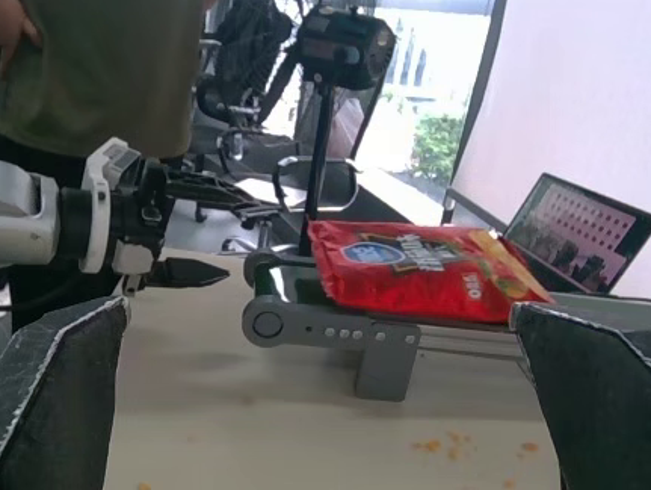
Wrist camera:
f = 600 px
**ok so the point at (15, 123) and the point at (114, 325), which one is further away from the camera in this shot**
point at (15, 123)

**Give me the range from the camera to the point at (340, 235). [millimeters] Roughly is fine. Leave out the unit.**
528

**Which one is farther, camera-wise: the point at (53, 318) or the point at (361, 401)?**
point at (361, 401)

